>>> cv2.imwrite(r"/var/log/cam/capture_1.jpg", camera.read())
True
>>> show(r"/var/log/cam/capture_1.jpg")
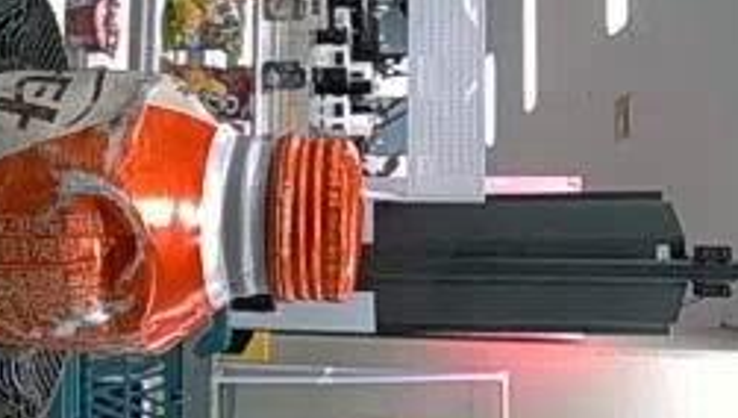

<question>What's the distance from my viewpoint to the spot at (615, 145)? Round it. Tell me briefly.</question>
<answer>4.3 m.</answer>
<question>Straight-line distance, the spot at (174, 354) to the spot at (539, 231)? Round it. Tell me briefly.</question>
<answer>Somewhere around 1.2 m.</answer>
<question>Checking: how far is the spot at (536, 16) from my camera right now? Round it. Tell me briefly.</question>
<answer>About 6.2 m from the camera.</answer>
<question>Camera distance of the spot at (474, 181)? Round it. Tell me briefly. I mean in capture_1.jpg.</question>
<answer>Depth: 1.7 m.</answer>
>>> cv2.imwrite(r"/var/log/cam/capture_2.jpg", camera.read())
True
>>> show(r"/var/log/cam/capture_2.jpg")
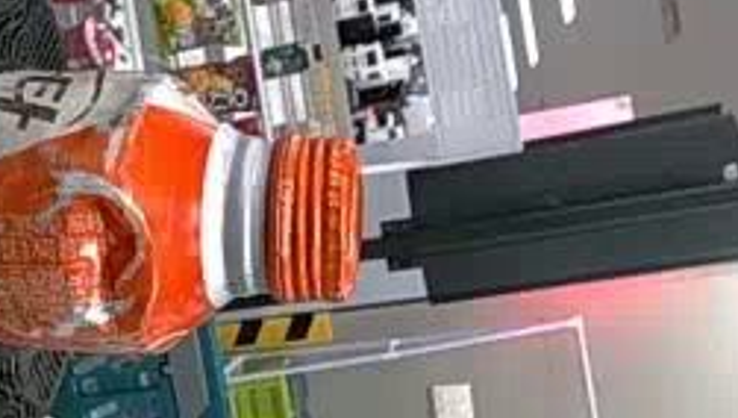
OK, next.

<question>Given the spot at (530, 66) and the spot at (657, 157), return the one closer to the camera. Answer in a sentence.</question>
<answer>The spot at (657, 157) is nearer the lens.</answer>
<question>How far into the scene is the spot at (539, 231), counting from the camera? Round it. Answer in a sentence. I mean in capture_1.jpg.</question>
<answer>I'd estimate 1.6 m.</answer>
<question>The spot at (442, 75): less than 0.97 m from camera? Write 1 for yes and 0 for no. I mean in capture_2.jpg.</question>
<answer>0</answer>
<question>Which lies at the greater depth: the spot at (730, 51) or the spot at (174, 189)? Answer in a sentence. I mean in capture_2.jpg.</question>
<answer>It's the spot at (730, 51).</answer>
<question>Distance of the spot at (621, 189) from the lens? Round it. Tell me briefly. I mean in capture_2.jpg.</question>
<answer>Somewhere near 1.4 m.</answer>
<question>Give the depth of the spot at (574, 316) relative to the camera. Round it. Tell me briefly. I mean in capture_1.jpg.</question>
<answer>Around 1.6 m.</answer>
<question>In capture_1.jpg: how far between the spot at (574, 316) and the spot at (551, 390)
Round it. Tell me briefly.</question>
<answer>Roughly 0.7 m.</answer>
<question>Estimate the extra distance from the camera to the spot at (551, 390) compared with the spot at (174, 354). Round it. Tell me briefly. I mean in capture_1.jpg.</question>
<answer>Around 1.7 m, I think.</answer>
